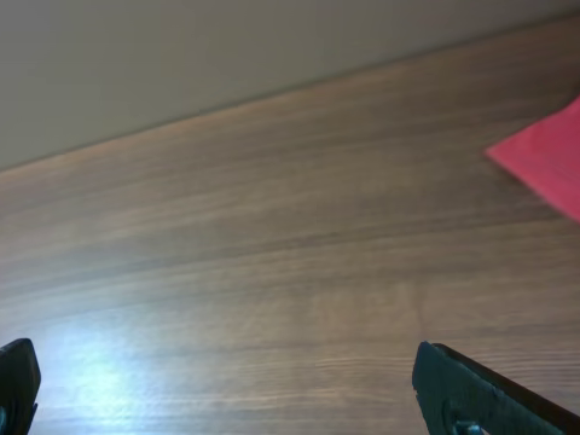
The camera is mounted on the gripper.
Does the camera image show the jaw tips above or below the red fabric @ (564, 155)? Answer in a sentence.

In the camera image, the jaw tips are below the red fabric @ (564, 155).

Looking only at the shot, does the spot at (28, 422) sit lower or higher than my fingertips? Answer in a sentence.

The spot at (28, 422) is lower in the shot.

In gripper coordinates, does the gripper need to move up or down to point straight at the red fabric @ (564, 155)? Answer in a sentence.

To aim directly at the red fabric @ (564, 155), the end effector must shift, in its own frame, down.

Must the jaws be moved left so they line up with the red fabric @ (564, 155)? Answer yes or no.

No.

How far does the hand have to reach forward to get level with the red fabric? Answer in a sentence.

In the pointing direction, the distance still to close between the jaws and the red fabric is 11.2 inches.

